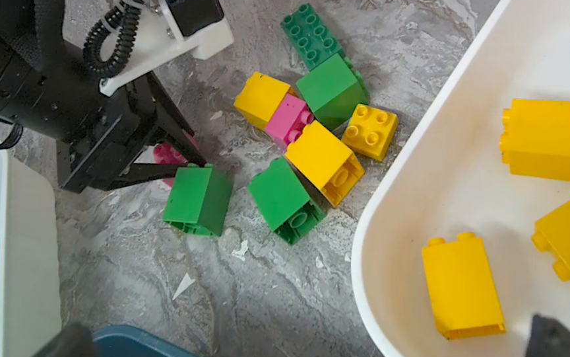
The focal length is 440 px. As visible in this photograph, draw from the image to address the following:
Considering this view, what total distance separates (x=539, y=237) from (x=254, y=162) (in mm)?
203

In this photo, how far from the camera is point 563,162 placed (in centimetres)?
23.7

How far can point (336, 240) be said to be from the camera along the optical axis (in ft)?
1.000

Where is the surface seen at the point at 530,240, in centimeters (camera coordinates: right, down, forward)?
(13.8, 3.1, 25.2)

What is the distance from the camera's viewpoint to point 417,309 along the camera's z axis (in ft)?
0.823

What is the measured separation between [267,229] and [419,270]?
0.374 ft

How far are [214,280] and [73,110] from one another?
144mm

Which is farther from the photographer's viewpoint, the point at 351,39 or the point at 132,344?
the point at 351,39

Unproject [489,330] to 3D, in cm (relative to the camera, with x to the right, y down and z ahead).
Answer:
(10.3, 6.9, 23.3)

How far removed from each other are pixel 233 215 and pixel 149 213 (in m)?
0.080

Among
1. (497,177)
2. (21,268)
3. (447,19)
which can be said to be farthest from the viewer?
(21,268)

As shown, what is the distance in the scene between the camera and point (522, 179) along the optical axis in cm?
26.4

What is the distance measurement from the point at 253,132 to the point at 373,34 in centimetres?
12.6

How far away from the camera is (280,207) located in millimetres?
295

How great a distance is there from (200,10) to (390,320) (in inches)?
7.89

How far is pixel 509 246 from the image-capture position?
0.255m

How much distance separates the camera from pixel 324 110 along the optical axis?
0.312 metres

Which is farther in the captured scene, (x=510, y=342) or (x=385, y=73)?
(x=385, y=73)

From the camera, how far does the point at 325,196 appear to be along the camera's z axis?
298 millimetres

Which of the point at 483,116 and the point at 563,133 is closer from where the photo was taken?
the point at 563,133

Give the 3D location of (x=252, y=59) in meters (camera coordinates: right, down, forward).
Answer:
(-0.030, -0.104, 0.399)

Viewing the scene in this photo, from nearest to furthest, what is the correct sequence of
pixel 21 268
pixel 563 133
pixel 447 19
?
1. pixel 563 133
2. pixel 447 19
3. pixel 21 268

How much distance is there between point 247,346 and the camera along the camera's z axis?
12.06 inches
